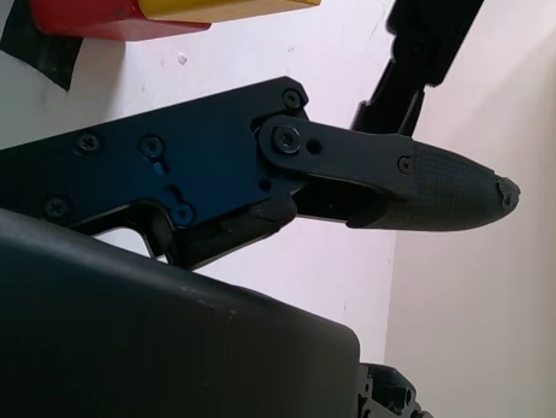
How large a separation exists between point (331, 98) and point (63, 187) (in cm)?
35.8

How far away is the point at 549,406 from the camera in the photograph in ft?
1.33

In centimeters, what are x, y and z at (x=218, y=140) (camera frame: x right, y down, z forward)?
(-1.1, -1.2, 8.6)

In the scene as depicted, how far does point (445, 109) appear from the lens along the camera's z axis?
56.2 cm

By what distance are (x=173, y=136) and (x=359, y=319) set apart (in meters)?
0.39

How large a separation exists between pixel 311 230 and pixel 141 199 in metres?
0.29

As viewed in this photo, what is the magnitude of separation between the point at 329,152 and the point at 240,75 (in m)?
0.22

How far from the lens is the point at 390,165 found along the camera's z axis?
0.313 ft

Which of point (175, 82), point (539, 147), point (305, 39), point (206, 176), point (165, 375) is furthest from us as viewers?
point (539, 147)

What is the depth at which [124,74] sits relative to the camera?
0.22 meters

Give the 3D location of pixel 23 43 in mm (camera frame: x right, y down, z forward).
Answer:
(-91, -59, 179)

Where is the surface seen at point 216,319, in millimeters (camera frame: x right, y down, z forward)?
(-9, 16, 68)

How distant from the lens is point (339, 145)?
93mm

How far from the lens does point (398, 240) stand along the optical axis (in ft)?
1.73

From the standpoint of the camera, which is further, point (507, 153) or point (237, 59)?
point (507, 153)

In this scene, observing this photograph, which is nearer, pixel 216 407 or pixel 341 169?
pixel 216 407

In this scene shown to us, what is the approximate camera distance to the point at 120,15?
16.5 cm

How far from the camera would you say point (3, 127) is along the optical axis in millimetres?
173

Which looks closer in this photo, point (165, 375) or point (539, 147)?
point (165, 375)

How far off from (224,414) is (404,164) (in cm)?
5.9

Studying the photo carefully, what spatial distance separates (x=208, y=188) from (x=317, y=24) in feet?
1.12

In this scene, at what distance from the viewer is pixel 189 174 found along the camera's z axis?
0.08m

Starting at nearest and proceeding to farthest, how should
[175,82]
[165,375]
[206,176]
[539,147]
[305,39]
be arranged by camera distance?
1. [165,375]
2. [206,176]
3. [175,82]
4. [305,39]
5. [539,147]
